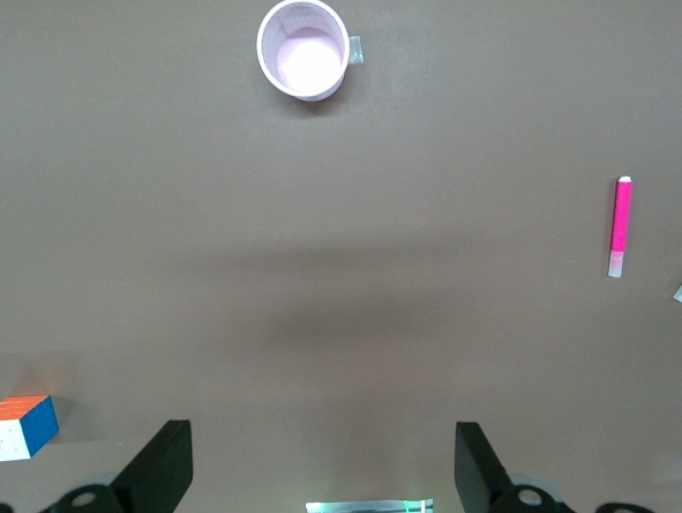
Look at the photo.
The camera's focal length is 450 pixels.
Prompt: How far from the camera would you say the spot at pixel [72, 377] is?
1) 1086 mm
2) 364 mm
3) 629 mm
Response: 3

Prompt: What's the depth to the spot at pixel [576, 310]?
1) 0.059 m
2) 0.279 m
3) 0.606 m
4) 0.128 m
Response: 3

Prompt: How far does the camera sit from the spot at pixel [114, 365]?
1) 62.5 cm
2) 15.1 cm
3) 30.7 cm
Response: 1

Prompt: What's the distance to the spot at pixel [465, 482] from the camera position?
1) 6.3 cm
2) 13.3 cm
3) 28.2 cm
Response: 2

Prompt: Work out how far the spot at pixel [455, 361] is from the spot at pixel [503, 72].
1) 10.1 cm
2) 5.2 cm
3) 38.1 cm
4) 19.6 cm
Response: 3

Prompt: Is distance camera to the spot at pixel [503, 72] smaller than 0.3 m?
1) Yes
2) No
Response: 2

